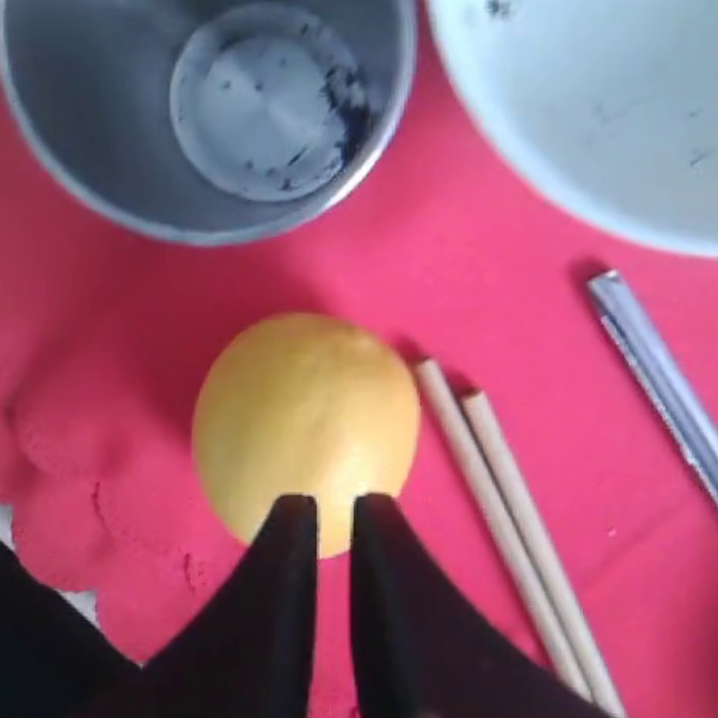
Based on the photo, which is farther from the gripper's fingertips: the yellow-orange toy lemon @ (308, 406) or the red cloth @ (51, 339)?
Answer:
red cloth
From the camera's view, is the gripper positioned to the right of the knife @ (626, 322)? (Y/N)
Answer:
N
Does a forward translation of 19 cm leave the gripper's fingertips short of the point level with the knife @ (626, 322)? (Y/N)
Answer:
N
